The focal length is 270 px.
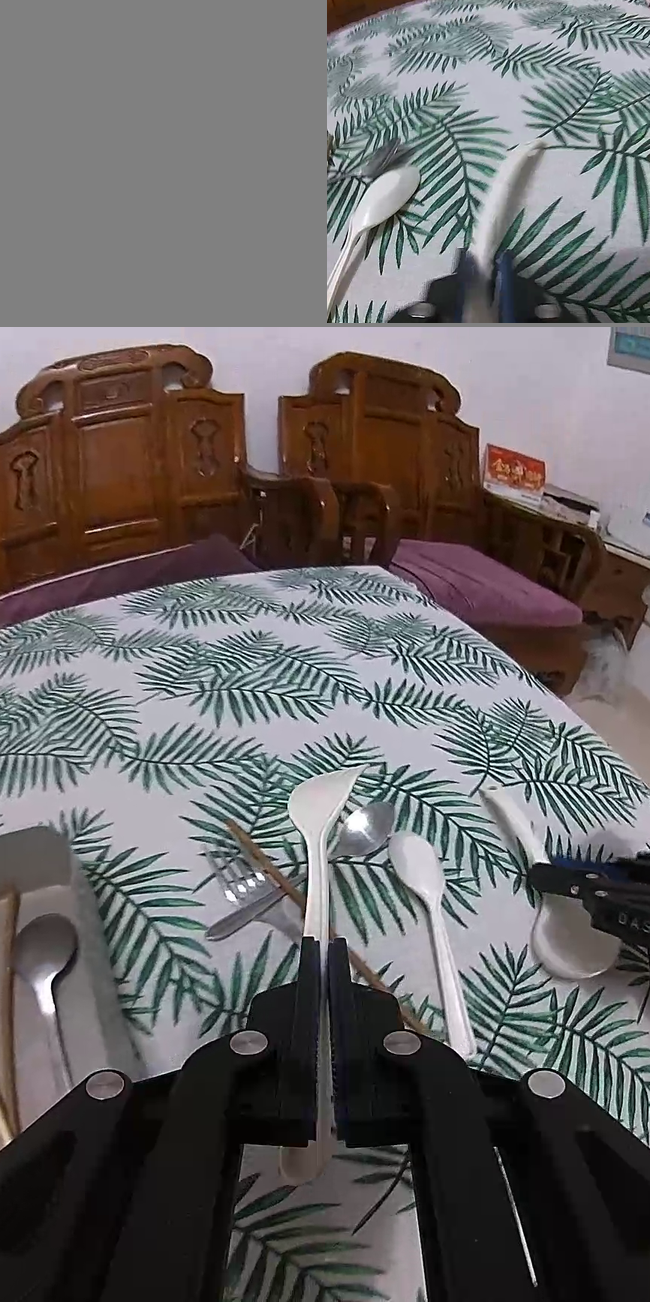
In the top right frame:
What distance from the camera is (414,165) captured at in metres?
0.19

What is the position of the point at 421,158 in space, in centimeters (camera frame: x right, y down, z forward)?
(-5.0, -0.3, 19.7)

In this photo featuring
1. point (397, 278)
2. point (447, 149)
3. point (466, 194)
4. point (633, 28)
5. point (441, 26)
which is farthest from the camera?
point (441, 26)

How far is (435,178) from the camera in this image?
182 millimetres

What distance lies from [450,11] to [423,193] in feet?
1.27

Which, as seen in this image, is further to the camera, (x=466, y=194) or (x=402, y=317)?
(x=466, y=194)

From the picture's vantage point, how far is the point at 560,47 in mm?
266

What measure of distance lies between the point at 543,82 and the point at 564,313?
19.5cm

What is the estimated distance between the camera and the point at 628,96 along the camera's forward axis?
0.649 feet

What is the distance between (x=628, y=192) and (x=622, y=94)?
0.10 m

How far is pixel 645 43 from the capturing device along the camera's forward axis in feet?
0.84

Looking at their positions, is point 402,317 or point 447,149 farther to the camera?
point 447,149

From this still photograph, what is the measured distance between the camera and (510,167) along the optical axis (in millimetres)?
169

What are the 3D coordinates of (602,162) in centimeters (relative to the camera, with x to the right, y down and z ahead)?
(7.3, -0.1, 16.2)

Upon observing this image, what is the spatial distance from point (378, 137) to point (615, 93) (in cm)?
20.6

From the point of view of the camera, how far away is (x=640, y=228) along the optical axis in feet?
0.42

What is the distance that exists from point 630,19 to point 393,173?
36.0 centimetres

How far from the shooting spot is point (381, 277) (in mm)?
140

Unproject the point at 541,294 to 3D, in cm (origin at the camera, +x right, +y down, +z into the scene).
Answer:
(1.9, 4.7, 8.8)

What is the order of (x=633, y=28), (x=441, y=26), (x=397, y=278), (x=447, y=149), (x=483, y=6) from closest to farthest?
(x=397, y=278) < (x=447, y=149) < (x=633, y=28) < (x=441, y=26) < (x=483, y=6)

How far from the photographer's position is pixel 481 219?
14.5 centimetres

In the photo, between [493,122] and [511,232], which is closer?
[511,232]

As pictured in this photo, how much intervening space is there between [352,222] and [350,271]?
34mm
